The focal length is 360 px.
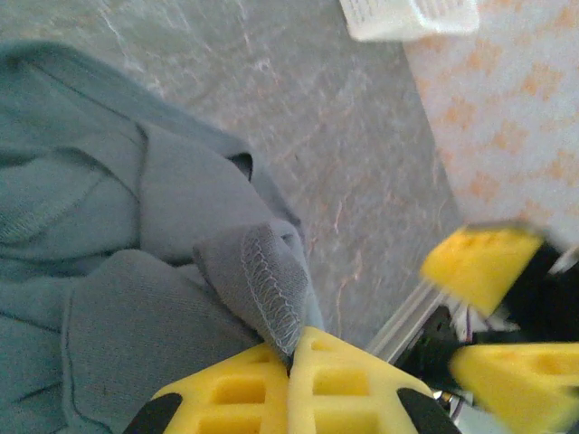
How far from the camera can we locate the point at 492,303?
21.9 cm

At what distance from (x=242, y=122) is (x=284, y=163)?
5.9cm

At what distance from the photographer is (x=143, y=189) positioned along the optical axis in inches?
7.58

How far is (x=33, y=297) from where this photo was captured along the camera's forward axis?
15.9 cm

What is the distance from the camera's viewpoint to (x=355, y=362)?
0.075 metres

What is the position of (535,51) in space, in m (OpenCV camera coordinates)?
(0.378, -0.253, 0.534)

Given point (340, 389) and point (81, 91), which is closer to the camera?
point (340, 389)

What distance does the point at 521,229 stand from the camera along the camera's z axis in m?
0.212

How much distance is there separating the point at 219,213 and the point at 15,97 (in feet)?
0.493

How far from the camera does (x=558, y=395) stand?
0.122 metres

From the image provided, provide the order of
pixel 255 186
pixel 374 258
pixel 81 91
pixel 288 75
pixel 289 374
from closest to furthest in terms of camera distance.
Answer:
1. pixel 289 374
2. pixel 81 91
3. pixel 255 186
4. pixel 288 75
5. pixel 374 258

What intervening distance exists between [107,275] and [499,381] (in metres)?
0.167

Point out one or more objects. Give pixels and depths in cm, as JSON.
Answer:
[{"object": "t-shirt", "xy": [109, 235], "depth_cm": 18.1}]

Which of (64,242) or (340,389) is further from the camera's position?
(64,242)

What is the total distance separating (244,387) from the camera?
0.072 meters

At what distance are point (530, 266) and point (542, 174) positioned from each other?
18.75 inches

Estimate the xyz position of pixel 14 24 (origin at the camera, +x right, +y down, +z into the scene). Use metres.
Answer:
(-0.173, -0.124, 0.227)

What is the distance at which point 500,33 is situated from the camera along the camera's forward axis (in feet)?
1.818
